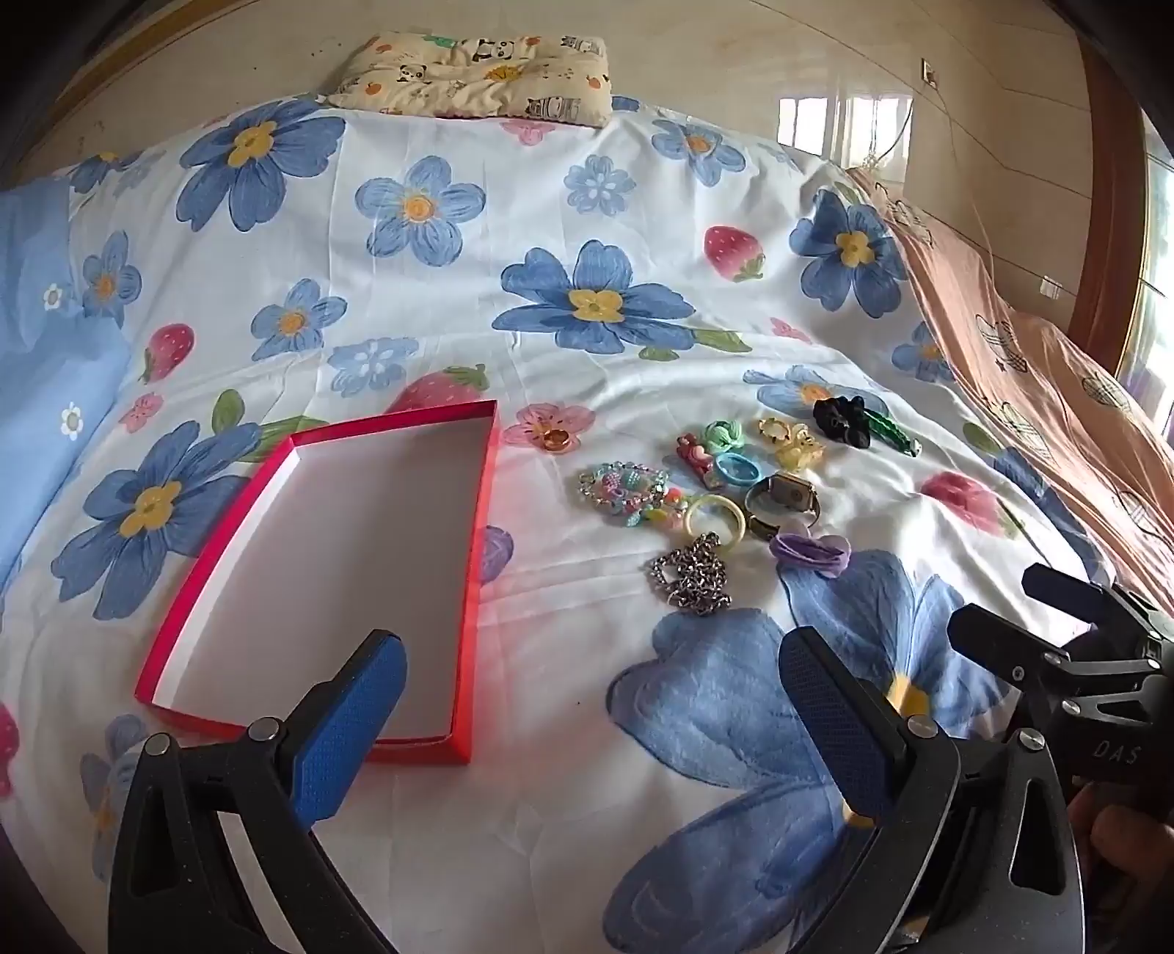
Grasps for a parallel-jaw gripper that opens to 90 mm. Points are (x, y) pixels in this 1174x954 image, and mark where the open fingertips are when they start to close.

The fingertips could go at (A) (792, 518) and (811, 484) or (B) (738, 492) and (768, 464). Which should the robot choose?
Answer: A

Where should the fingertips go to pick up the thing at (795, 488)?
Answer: [[793, 527], [819, 488]]

